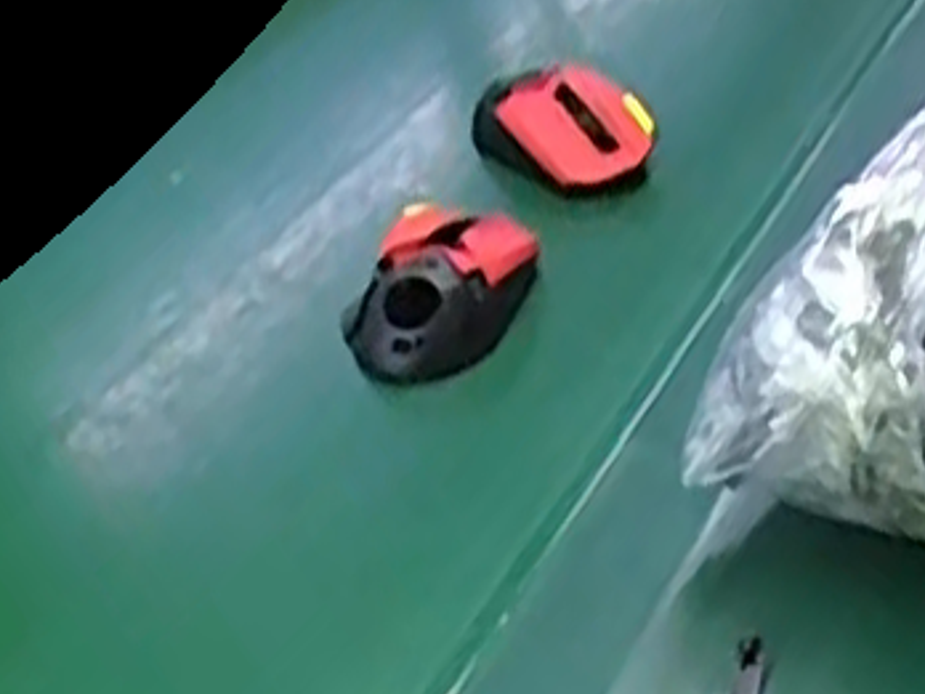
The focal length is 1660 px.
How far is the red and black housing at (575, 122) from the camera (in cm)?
85.7
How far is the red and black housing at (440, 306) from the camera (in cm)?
75.3
